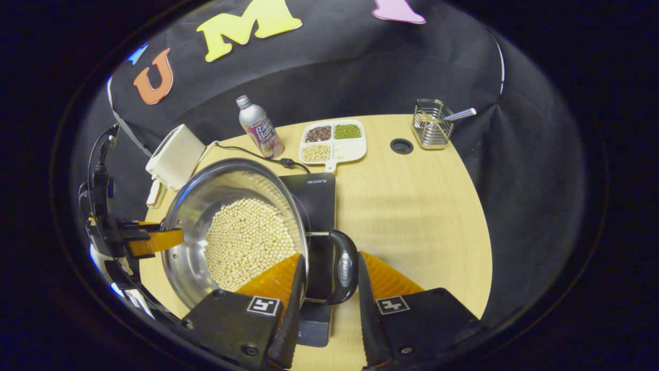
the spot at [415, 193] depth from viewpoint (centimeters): 29.0
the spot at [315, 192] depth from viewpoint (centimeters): 28.7
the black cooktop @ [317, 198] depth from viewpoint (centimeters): 28.0
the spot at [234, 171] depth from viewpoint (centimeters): 21.1
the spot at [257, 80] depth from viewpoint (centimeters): 42.9
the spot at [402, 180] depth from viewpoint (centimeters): 31.2
